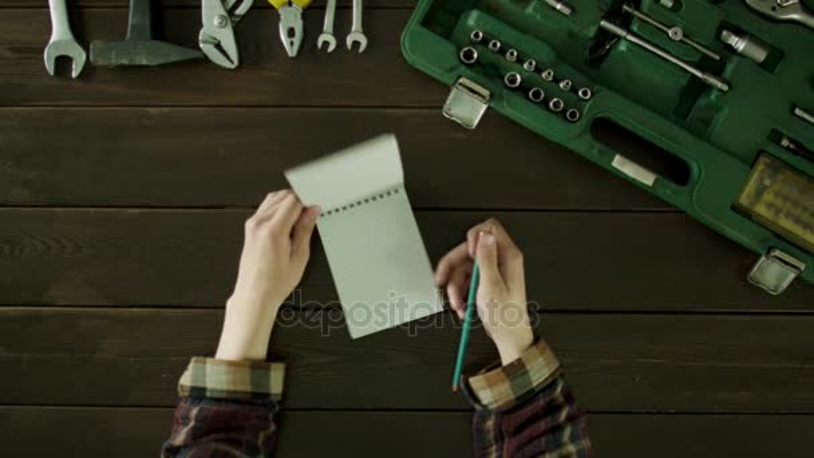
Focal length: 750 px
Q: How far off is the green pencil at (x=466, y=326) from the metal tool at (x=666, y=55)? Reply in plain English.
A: Somewhere around 37.5 centimeters.
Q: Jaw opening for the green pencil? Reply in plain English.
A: It measures about 0.7 centimeters.
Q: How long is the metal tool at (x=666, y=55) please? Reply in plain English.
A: around 15.9 centimeters
